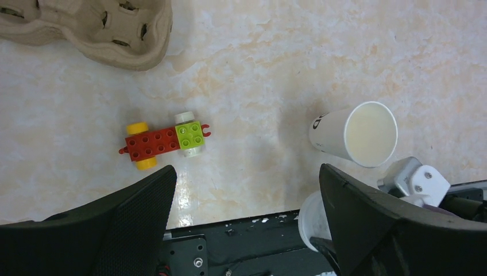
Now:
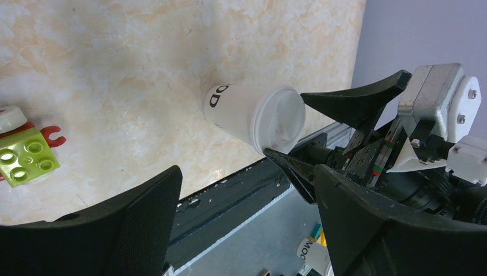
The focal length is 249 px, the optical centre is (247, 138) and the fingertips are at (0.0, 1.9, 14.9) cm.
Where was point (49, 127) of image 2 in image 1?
[204, 125]
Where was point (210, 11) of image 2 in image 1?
[315, 58]
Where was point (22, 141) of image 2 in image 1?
[190, 123]
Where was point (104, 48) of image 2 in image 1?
[240, 83]
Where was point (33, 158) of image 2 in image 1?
[193, 134]
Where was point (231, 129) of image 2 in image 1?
[329, 145]
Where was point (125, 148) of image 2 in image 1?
[246, 153]
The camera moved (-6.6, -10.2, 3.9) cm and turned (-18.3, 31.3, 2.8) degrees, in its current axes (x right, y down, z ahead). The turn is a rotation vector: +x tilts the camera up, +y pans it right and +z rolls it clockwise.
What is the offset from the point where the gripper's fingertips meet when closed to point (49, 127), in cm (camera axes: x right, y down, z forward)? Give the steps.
In image 1: (204, 125)
Lens distortion: small
Corrected for the turn = (204, 125) rotated by (18.3, -31.3, -2.8) degrees = (12, 27)
Disparity in y = 27 − 127 = -100 px
Pixels from centre = 27 − 138 = -111 px
Depth = (focal length × move down − pixels from centre × move ahead) ÷ disparity = (249 × (-10.2) − (-111) × 3.9) ÷ (-100) = (-2539.8 − (-432.9)) ÷ (-100) = -2106.9 ÷ (-100) = 21.1 cm
Right of the camera ≈ -17.0 cm
Down from the camera ≈ -0.9 cm
Offset = (right, down, depth) − fingertips = (-17.0, -0.9, 21.1) − (0.0, 1.9, 14.9) = (-17.0, -2.8, 6.2) cm
Between the fingers? no
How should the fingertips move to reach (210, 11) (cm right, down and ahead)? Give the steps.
In image 1: (315, 58)
Lens distortion: small
Corrected for the turn = (315, 58) rotated by (18.3, -31.3, -2.8) degrees = (167, -47)
Disparity in y = -47 − 11 = -58 px
Pixels from centre = -47 − 138 = -185 px
Depth = (focal length × move down − pixels from centre × move ahead) ÷ disparity = (249 × (-10.2) − (-185) × 3.9) ÷ (-58) = (-2539.8 − (-721.5)) ÷ (-58) = -1818.3 ÷ (-58) = 31.3 cm
Right of the camera = (x − centre x) × depth ÷ focal length = (210 − 247) × 31.3 ÷ 249 = -4.7 cm
Down from the camera = (y − centre y) × depth ÷ focal length = (11 − 138) × 31.3 ÷ 249 = -16.0 cm
Offset = (right, down, depth) − fingertips = (-4.7, -16.0, 31.3) − (0.0, 1.9, 14.9) = (-4.7, -17.9, 16.4) cm
Between the fingers? no
